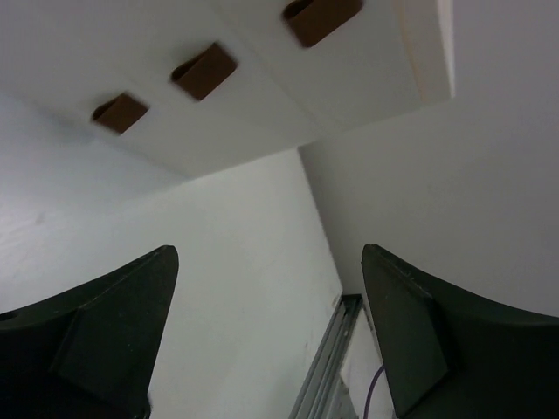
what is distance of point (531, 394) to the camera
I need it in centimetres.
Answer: About 5.4 centimetres from the camera.
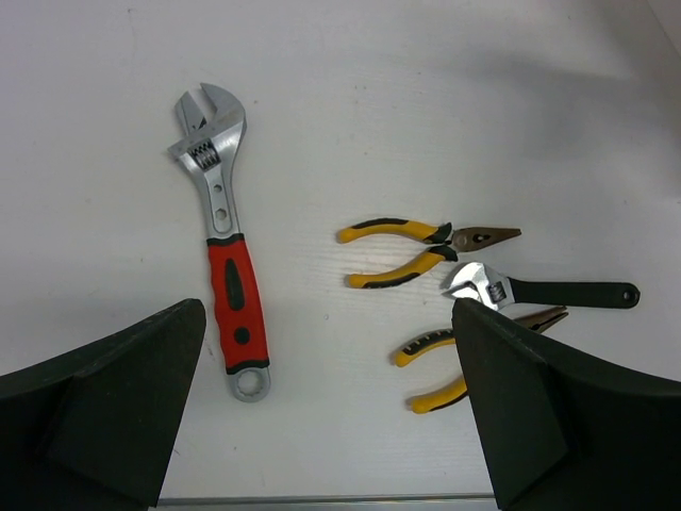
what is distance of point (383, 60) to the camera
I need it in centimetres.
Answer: About 36.3 centimetres from the camera.
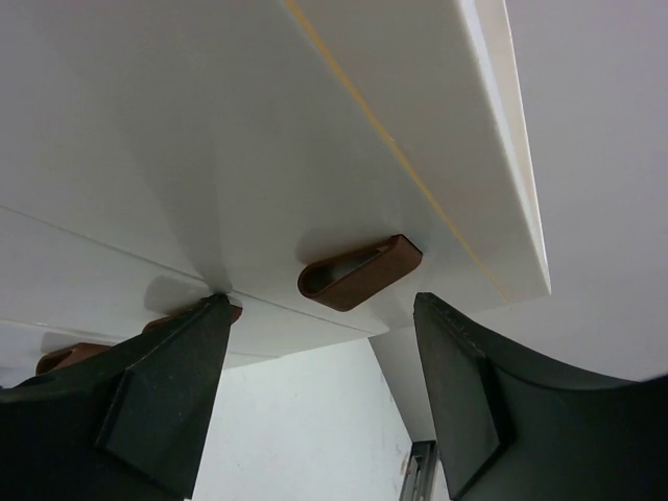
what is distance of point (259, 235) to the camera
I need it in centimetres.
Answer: About 11.6 centimetres from the camera.
